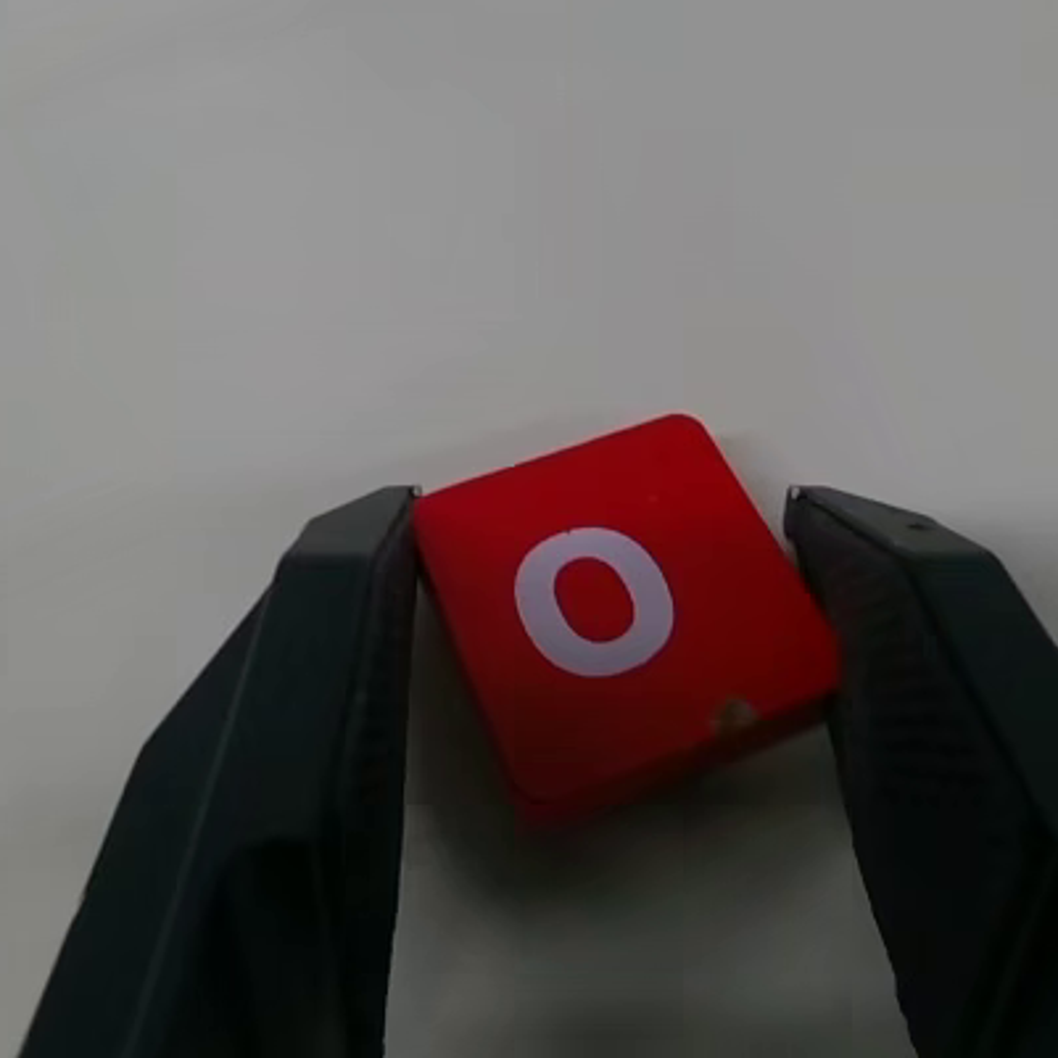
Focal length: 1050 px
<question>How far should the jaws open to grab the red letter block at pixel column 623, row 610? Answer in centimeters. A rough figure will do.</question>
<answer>Approx. 3 cm.</answer>
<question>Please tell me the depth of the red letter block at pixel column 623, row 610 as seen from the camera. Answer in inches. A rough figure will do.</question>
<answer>Approx. 4 in.</answer>
